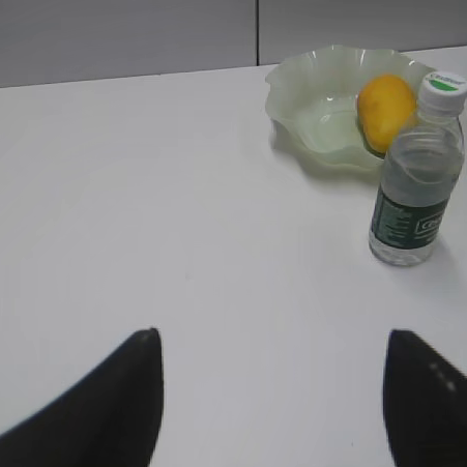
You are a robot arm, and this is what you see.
fingertip move to the bottle cap (mm) ... 119 right, then 38 up, then 257 forward
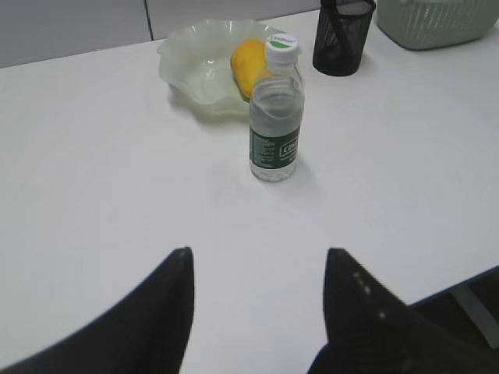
fingertip move to the bottle (mm) ... 23 right, then 10 up, then 280 forward
